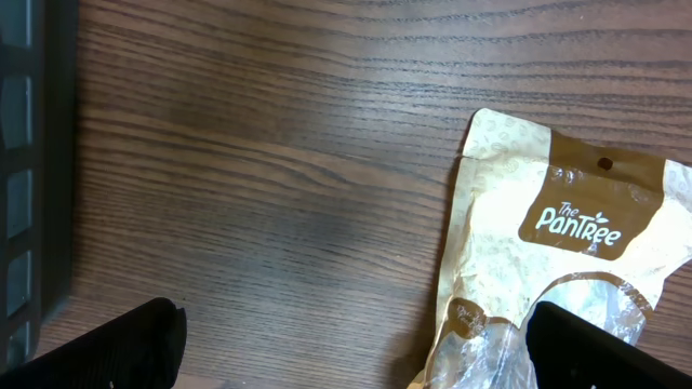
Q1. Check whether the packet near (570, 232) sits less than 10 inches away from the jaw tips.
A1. Yes.

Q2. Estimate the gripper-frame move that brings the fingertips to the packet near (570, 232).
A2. 4.9 inches right, 1.3 inches down, 3.8 inches forward.

